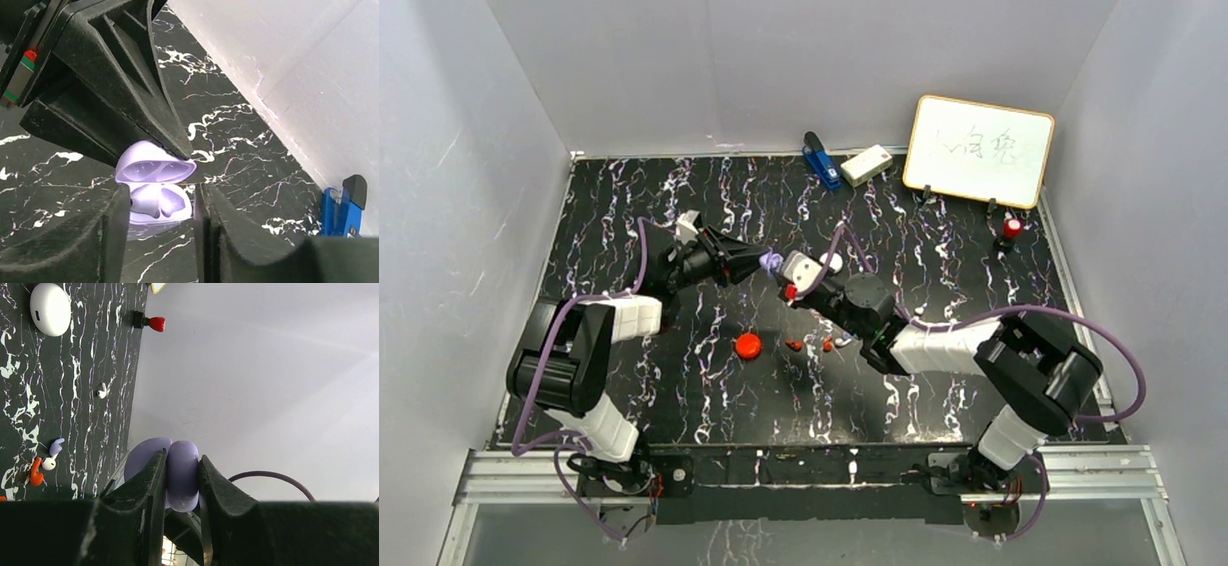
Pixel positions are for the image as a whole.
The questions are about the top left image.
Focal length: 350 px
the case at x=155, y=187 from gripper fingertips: 1.5 cm.
